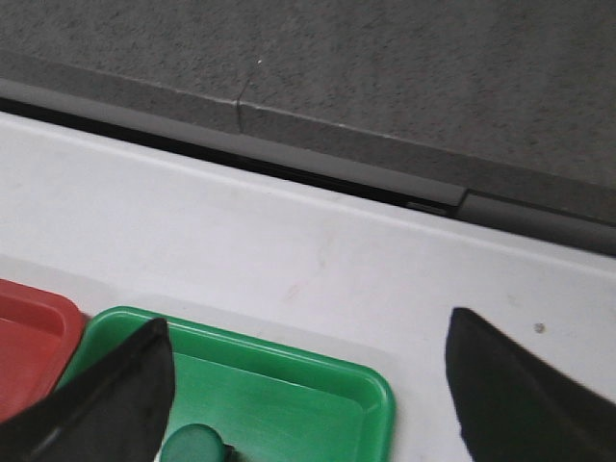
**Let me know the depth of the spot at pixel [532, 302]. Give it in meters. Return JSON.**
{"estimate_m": 0.429}

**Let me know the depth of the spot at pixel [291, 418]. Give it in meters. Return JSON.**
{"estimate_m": 0.366}

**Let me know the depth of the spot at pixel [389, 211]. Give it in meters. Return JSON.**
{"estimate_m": 0.481}

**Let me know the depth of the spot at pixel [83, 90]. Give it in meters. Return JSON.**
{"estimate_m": 0.470}

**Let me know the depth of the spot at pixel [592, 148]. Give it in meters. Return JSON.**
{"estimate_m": 0.405}

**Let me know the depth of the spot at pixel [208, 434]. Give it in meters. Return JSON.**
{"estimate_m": 0.287}

